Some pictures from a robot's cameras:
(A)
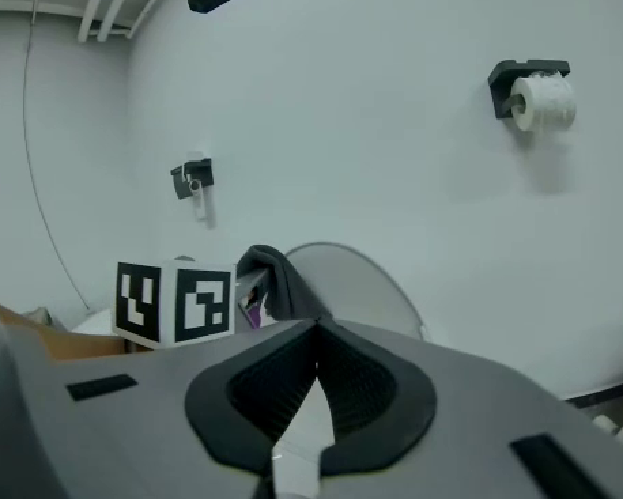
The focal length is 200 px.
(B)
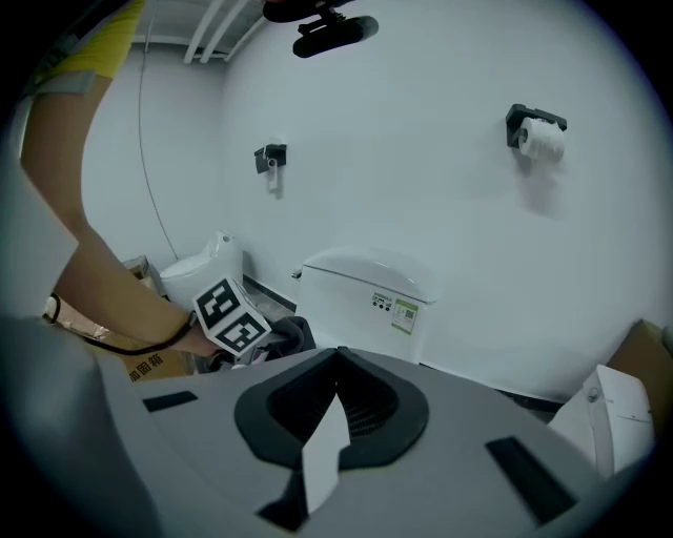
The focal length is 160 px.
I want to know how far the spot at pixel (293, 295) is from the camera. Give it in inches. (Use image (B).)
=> 42.6
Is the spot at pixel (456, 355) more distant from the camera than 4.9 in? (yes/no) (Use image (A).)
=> no
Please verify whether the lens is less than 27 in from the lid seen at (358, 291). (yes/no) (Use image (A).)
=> yes
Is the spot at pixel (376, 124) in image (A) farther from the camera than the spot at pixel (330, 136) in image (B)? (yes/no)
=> no
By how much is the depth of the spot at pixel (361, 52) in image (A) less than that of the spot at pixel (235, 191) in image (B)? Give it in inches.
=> 30.4
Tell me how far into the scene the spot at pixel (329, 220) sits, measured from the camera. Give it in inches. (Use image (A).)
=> 22.5
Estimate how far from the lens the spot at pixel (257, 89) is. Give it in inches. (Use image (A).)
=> 21.0
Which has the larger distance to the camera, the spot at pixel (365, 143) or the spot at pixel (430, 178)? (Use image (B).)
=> spot at pixel (365, 143)
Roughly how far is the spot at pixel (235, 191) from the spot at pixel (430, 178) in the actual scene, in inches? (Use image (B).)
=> 56.2
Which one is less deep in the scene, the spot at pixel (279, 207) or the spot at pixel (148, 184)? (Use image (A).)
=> spot at pixel (279, 207)
